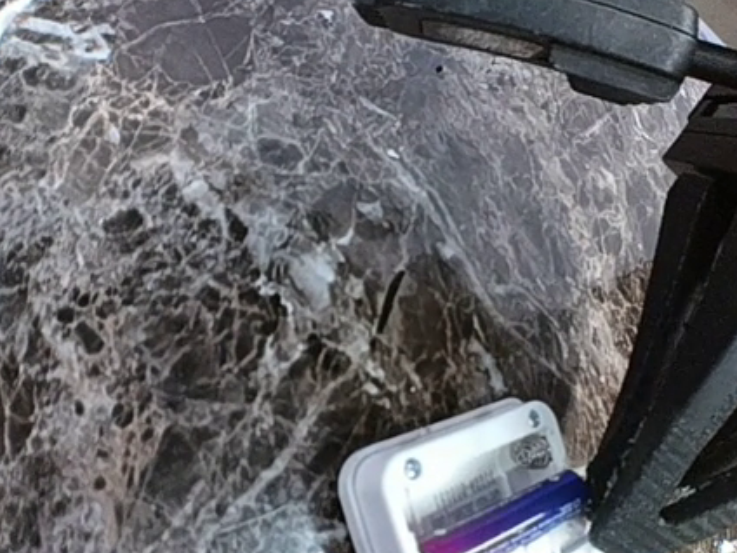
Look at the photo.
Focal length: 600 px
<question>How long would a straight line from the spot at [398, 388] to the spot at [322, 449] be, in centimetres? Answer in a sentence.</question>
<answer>The distance of the spot at [398, 388] from the spot at [322, 449] is about 2.3cm.</answer>
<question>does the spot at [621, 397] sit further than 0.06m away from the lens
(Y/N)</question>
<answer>Y</answer>
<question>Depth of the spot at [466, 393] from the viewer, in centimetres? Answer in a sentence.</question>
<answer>From the lens, the spot at [466, 393] is about 13.4cm away.</answer>
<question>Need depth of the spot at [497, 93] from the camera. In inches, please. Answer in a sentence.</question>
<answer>Along the camera's viewing axis, the spot at [497, 93] is 7.3in out.</answer>
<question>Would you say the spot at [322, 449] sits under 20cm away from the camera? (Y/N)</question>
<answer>Y</answer>
